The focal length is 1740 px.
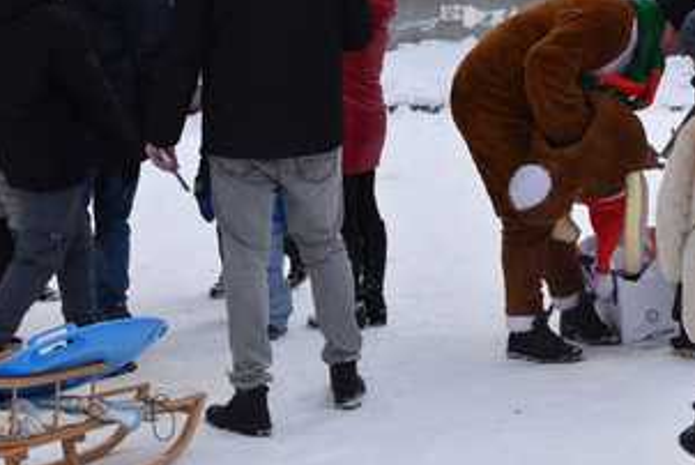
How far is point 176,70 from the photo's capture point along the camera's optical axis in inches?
214

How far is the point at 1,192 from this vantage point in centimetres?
621

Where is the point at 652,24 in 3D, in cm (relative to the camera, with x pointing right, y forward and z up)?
(106, 604, 73)

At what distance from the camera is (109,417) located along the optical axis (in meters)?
5.11

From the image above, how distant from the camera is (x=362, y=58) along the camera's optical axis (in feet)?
21.9

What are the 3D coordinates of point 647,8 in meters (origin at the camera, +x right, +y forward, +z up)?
(1.05, 6.06, 0.79)

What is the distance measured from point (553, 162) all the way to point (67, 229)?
1.71m

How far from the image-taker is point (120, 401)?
5268mm

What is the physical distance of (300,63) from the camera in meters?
5.44

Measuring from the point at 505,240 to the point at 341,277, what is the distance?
889 millimetres

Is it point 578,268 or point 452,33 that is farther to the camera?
point 452,33

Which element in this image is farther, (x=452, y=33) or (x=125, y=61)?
(x=452, y=33)

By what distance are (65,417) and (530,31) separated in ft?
7.06

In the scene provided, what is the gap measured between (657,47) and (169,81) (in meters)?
1.77

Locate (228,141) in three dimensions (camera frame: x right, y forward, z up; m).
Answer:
(-0.37, 5.43, 0.28)

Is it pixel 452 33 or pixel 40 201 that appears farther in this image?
pixel 452 33

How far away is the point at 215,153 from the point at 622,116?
1601mm

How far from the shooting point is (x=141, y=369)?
649 centimetres

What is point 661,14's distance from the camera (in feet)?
19.8

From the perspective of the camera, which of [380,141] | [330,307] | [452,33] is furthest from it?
[452,33]

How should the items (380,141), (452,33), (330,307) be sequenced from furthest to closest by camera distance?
(452,33)
(380,141)
(330,307)

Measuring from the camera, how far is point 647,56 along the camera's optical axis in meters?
6.08

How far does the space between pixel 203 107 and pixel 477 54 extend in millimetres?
1170
